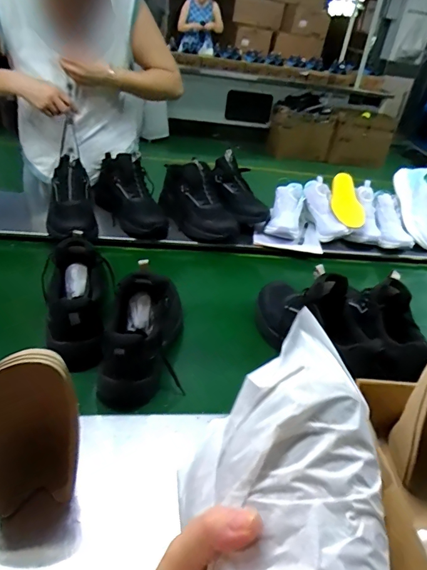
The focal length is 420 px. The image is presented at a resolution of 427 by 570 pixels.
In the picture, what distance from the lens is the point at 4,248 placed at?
3.349ft

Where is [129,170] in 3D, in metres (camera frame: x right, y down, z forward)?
(-0.212, -0.292, 1.068)

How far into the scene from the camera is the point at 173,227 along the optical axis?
110.2cm

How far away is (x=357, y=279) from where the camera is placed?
1215 mm

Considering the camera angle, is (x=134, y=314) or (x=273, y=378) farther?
(x=134, y=314)

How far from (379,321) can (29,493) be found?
1.987 ft

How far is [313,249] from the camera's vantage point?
3.743ft

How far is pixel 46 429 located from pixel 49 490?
91 mm

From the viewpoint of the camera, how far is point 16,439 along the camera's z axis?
468mm

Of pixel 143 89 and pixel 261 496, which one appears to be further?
pixel 143 89

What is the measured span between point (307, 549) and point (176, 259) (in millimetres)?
924

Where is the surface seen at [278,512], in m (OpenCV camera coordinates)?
(0.034, 0.120, 0.222)

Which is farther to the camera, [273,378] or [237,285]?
[237,285]

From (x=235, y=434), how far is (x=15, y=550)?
0.367 metres

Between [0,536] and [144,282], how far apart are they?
39.0 centimetres

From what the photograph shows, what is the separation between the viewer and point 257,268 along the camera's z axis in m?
1.077

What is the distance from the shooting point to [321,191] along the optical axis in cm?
119.2

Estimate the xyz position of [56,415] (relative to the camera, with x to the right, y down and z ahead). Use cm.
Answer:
(-17.8, 14.8, 47.6)

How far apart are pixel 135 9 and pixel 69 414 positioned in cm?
92.5

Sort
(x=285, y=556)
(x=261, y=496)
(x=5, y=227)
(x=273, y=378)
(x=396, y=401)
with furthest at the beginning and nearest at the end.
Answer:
(x=5, y=227)
(x=396, y=401)
(x=273, y=378)
(x=261, y=496)
(x=285, y=556)

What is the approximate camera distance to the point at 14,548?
0.465 m

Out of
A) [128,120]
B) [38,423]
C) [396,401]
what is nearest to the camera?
[38,423]

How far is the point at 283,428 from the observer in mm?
246
